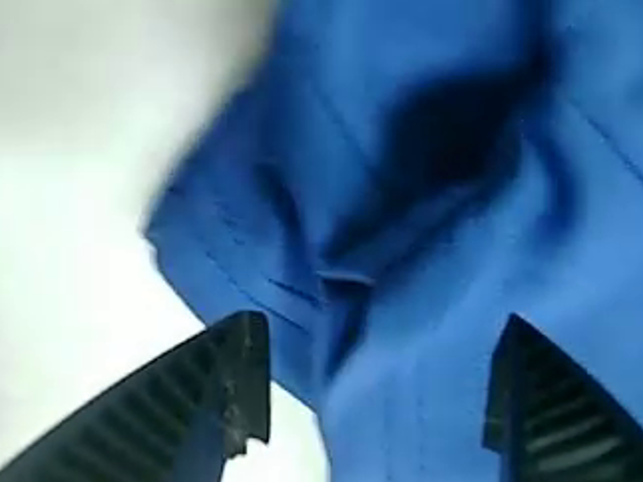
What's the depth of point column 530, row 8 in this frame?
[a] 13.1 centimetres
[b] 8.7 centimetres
a
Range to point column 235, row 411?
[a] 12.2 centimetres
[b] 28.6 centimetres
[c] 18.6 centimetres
a
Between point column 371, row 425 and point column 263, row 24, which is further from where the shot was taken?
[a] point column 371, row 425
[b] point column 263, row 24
a
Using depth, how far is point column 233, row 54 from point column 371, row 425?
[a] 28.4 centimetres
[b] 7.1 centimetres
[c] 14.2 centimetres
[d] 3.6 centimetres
b
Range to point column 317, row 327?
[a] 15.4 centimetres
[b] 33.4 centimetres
a
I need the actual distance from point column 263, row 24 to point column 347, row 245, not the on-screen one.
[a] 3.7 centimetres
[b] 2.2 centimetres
a
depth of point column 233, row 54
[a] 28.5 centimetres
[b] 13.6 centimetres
b
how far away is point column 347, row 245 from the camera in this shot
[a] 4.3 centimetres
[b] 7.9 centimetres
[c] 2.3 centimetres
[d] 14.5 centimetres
d
